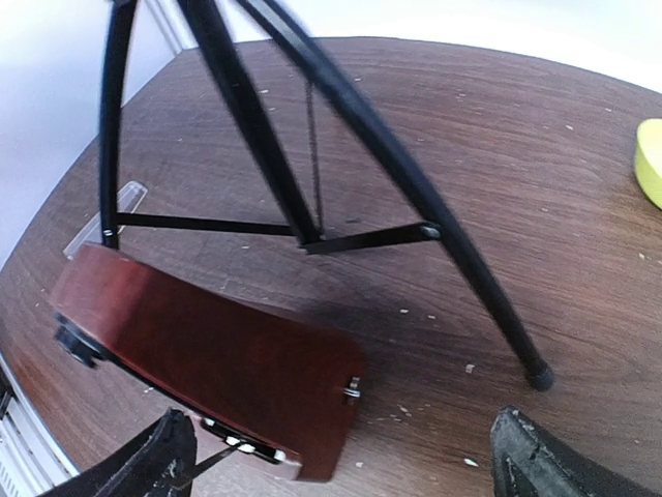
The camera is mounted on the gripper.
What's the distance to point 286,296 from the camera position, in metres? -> Around 0.292 m
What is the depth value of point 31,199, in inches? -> Around 19.1 in
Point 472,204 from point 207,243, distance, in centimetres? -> Around 26.0 cm
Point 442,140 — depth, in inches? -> Around 13.8 in
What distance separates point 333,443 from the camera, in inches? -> Around 7.9 in
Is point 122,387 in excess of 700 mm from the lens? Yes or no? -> No
